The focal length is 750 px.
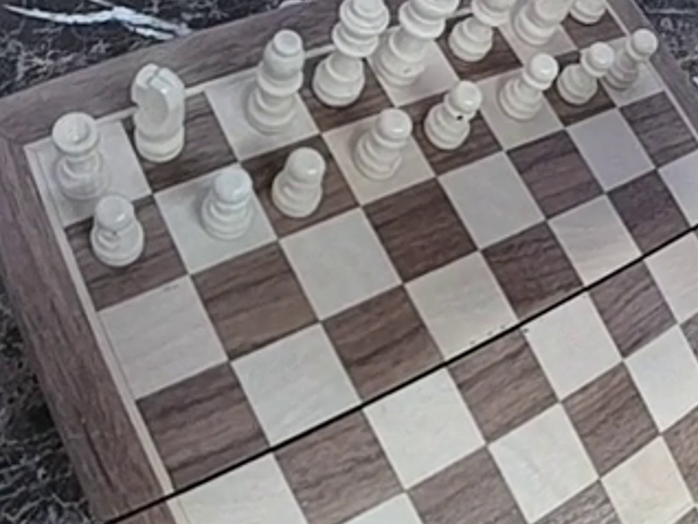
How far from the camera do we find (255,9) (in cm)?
29.9

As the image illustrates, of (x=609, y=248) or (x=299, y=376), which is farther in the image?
(x=609, y=248)

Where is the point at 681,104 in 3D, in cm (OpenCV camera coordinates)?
(14.5, -6.8, 30.2)

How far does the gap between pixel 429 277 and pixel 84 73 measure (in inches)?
5.39

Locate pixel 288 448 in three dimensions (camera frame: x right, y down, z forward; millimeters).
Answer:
(-18, 55, 216)

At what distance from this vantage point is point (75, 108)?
23.9cm

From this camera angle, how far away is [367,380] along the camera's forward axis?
0.229 meters

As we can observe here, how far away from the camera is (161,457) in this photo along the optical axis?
20.7 centimetres

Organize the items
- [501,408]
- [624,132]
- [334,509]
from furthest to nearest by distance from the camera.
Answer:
[624,132] → [501,408] → [334,509]

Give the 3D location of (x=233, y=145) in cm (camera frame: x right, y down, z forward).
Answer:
(-3.8, -3.9, 24.7)

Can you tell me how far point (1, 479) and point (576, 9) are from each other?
28.5 centimetres

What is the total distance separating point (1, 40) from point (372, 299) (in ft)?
0.585

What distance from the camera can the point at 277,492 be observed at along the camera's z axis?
0.211m

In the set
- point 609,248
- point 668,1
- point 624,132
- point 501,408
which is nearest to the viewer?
point 501,408

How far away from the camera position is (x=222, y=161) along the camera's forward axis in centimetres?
24.4

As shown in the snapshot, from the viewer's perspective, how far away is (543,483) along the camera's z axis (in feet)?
0.755

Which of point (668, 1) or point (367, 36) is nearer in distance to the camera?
point (367, 36)

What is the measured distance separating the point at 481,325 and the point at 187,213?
4.00 inches

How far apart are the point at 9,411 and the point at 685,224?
10.13 inches

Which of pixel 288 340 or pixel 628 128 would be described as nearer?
pixel 288 340

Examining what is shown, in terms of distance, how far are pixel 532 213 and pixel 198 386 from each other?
0.131 meters

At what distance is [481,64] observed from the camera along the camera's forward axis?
0.929ft

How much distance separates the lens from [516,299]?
0.820ft
